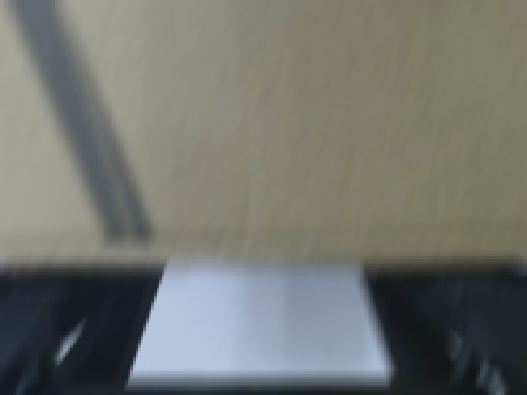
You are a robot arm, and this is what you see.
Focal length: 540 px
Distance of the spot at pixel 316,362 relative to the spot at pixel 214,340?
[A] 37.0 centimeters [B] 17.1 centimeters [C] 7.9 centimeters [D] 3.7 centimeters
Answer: D
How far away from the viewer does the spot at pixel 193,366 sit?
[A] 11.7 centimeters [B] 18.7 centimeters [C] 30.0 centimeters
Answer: B
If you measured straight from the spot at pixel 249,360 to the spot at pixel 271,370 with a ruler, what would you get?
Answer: 0.8 centimeters
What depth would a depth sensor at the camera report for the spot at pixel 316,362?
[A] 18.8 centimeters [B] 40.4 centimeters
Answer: A
